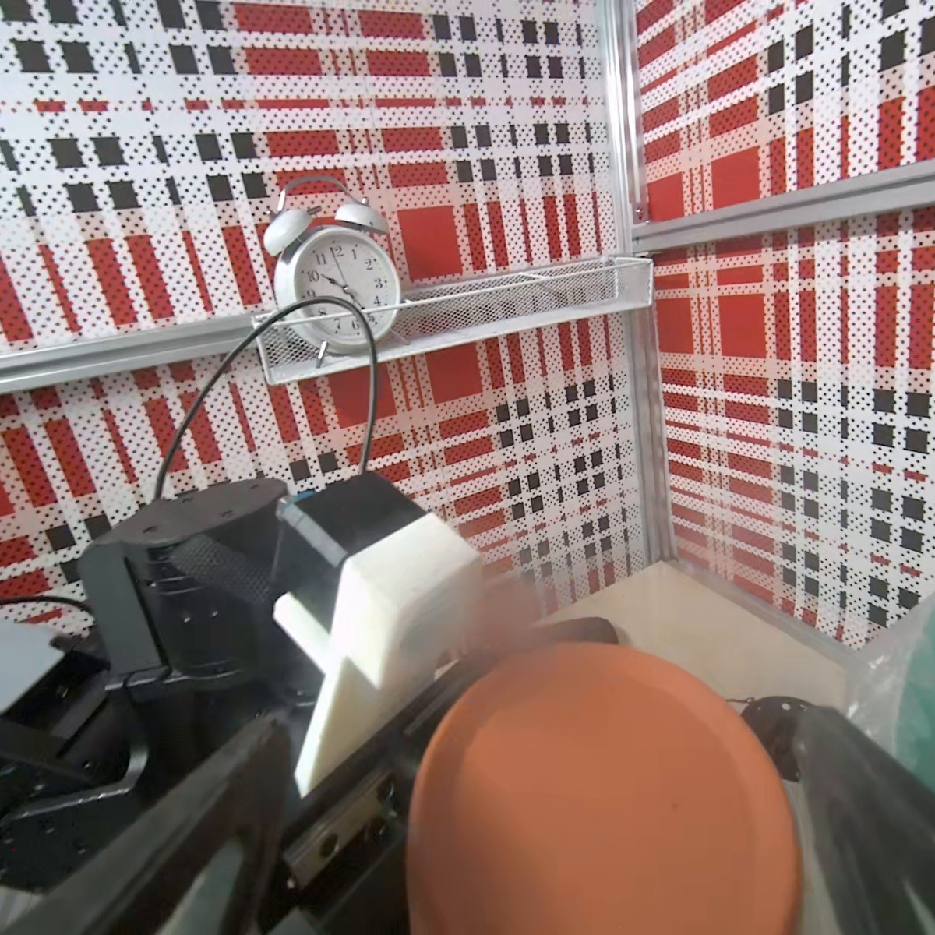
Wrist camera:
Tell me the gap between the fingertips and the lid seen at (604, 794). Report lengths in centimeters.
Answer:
3.4
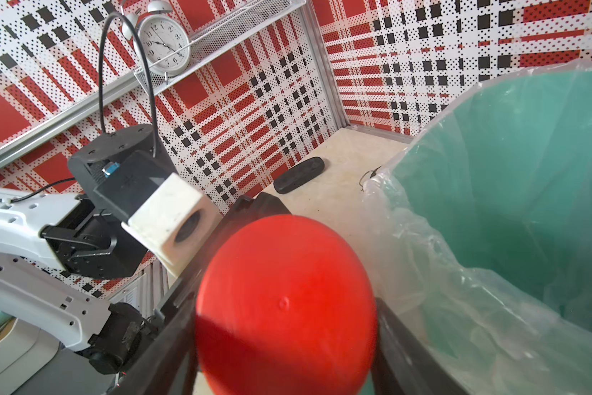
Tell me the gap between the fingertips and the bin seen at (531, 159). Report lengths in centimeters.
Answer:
31.0
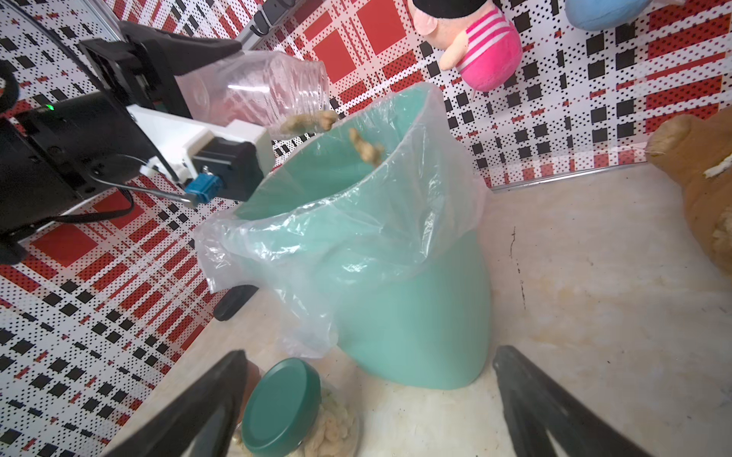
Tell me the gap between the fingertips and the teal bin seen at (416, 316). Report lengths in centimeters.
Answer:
12.2
